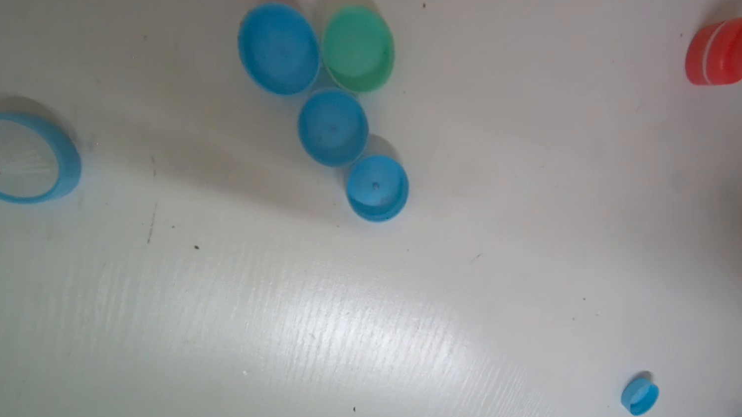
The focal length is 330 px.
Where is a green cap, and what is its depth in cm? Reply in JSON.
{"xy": [359, 48], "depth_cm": 12.2}
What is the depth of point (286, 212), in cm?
13.6
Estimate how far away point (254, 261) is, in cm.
13.9
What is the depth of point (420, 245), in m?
0.158
